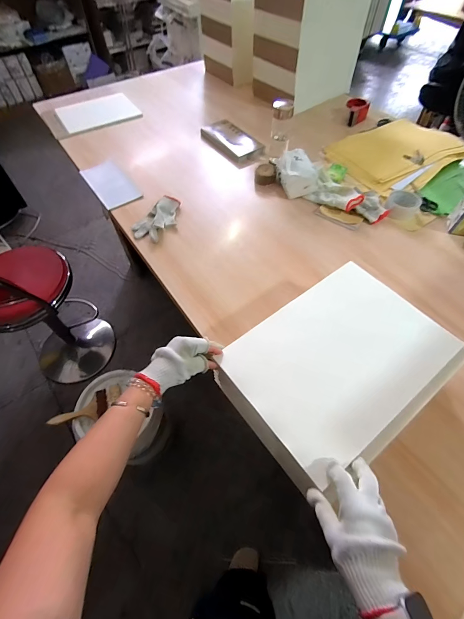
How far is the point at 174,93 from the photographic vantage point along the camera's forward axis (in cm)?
140.1

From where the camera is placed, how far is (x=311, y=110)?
4.123 ft

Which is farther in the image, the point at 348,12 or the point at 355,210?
the point at 348,12

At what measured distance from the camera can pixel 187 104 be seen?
133.5 cm

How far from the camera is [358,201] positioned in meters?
0.864

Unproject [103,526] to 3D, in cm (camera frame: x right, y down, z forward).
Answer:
(-47.7, 80.4, 111.5)

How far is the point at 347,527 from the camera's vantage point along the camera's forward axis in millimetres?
352

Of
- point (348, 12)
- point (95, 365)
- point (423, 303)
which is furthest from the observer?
point (95, 365)

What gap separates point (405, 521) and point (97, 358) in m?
1.387

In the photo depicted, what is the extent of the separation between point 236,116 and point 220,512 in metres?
1.574

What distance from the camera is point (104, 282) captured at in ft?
5.771

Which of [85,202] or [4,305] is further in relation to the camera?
[85,202]

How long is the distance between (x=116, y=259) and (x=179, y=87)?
964 millimetres

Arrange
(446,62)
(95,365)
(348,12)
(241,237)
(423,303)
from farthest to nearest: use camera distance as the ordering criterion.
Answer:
(446,62) → (95,365) → (348,12) → (241,237) → (423,303)

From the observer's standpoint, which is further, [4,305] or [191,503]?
[191,503]

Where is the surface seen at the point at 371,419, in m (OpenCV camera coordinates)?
(0.218, 0.171, 0.469)

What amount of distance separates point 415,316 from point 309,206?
497mm

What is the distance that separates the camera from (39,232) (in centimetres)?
201.0

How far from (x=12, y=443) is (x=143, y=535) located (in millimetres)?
713

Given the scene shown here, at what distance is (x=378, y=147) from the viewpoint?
1064 millimetres

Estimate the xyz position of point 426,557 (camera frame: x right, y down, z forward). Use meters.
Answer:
(0.310, 0.395, 0.478)

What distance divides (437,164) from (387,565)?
3.631 feet

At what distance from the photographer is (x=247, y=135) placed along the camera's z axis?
1158 mm
